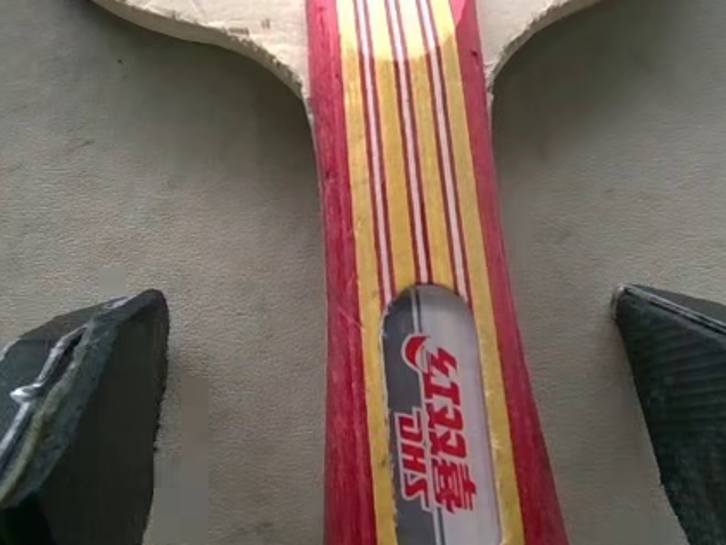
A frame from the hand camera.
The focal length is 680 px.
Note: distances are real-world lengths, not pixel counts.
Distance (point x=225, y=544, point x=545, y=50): 9.7 centimetres.
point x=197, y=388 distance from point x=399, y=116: 5.0 centimetres.
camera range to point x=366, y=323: 8.7 centimetres.
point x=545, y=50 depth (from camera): 12.1 centimetres.
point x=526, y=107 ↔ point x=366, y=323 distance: 5.5 centimetres.
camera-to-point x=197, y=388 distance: 10.2 centimetres.
